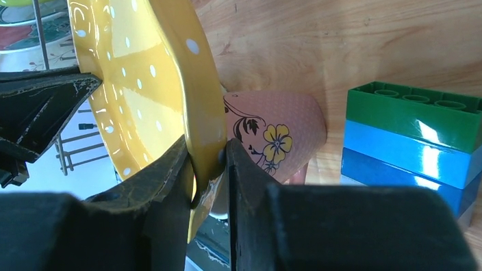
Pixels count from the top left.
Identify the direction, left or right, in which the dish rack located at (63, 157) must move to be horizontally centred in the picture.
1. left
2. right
2
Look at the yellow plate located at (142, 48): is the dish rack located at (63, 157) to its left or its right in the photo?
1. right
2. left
2
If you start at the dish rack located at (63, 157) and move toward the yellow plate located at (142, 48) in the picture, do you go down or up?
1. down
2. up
2
